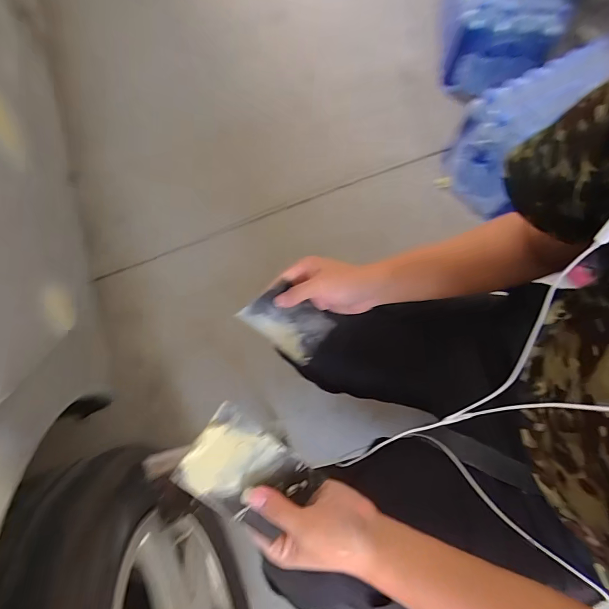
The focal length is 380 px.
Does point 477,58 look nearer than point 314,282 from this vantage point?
No

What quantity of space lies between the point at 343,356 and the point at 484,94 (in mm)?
697

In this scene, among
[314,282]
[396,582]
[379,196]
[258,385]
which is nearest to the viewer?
[396,582]

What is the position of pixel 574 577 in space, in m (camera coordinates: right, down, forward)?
(0.293, 0.297, 0.413)

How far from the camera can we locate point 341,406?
811 millimetres

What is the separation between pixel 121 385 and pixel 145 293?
20.8cm

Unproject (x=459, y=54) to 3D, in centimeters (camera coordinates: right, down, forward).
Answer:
(43.5, -70.4, 106.8)

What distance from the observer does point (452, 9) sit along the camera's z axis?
103.0 cm

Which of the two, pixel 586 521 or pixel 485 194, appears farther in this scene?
pixel 485 194

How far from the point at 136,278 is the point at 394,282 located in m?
0.632

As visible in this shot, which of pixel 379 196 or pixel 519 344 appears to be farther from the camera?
pixel 379 196

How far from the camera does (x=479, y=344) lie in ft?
1.786

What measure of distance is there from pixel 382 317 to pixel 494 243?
0.184 m

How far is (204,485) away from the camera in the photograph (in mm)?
328

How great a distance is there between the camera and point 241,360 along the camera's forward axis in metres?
0.884

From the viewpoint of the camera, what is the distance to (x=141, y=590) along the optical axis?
1.403ft

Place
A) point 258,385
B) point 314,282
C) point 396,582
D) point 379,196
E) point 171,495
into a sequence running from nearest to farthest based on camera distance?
point 396,582 < point 314,282 < point 171,495 < point 258,385 < point 379,196

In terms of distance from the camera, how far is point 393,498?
0.517 meters

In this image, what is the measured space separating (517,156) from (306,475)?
389mm

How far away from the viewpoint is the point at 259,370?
2.915 ft

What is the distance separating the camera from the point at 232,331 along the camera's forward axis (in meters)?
0.893

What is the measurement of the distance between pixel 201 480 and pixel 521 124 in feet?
3.028

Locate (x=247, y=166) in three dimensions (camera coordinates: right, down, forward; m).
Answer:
(-0.222, -0.541, 1.487)
